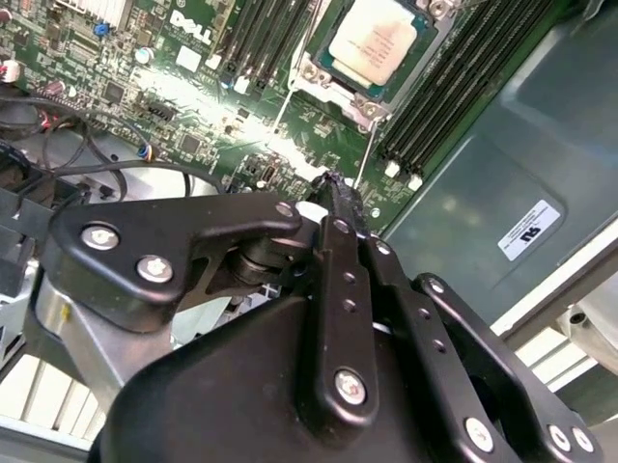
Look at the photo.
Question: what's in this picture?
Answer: A black multi-fingered robot gripper is reaching over a green Dell motherboard with a CPU in its socket and rows of black memory slots, inside a metal chassis.

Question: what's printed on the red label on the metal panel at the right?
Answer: The label there is white, not red; it has a black UL-style mark and small print.

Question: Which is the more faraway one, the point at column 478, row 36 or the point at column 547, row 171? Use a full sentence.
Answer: Between the point at column 547, row 171 and the point at column 478, row 36, the one that lies farther from the camera is the point at column 478, row 36.

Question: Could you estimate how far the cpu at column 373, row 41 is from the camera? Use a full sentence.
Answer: The estimated depth of the cpu at column 373, row 41 from the camera is 9.1 inches.

